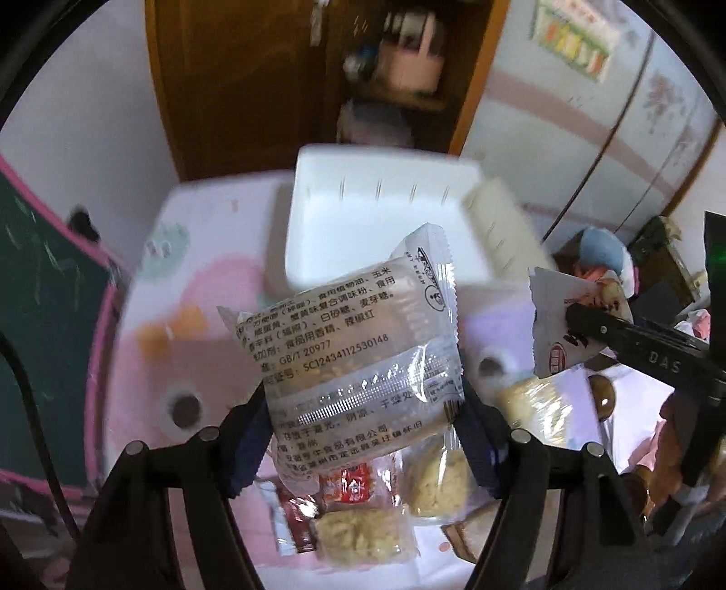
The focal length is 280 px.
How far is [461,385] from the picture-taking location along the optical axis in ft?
0.294

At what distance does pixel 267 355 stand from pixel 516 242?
0.379 m

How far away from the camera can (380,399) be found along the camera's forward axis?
87 millimetres

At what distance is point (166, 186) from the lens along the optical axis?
1.128 m

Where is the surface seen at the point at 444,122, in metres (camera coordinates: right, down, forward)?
(0.280, -0.618, 0.753)

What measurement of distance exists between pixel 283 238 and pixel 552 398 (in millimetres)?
386

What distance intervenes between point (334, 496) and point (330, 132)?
1.498 metres

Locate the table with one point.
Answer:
(182, 327)

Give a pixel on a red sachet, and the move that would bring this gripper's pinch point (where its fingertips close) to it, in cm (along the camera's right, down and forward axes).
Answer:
[295,518], offset (-5.7, 14.8, 5.7)

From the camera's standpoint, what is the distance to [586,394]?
279 mm

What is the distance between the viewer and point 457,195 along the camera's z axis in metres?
0.443

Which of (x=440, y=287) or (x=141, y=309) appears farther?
(x=141, y=309)

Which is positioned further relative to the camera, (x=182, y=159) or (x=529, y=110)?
(x=182, y=159)

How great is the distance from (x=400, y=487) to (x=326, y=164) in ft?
1.379

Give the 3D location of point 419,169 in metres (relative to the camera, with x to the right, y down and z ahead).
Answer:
(0.092, -0.220, 0.397)

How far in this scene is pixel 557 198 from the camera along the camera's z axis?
3.332 ft

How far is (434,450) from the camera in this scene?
0.218 m

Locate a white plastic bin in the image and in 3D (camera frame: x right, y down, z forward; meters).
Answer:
[363, 218], at (0.004, -0.130, 0.391)

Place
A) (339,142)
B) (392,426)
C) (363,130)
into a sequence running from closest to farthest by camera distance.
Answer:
(392,426), (363,130), (339,142)

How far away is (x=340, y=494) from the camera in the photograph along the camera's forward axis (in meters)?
0.189
